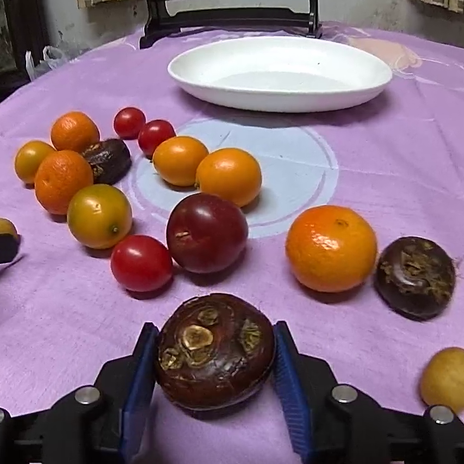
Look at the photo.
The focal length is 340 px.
If the brown rough fruit at x=214, y=361 tows the red tomato at x=141, y=265 behind it, which way is the pair heading in the image, left or right? -> right
Were the red tomato at x=141, y=265 swapped with the brown rough fruit at x=214, y=361, would the red tomato at x=141, y=265 move toward the left side of the frame? -> no
Looking from the bottom of the picture upward, is the brown rough fruit at x=214, y=361 seen later than the red tomato at x=141, y=265? -> no
With equal real widths, which would appear wider in the image: the brown rough fruit at x=214, y=361 or the red tomato at x=141, y=265? -> the brown rough fruit
Assuming they are the same real size, which would fill less of this camera's frame, the brown rough fruit at x=214, y=361 or the red tomato at x=141, y=265? -> the red tomato
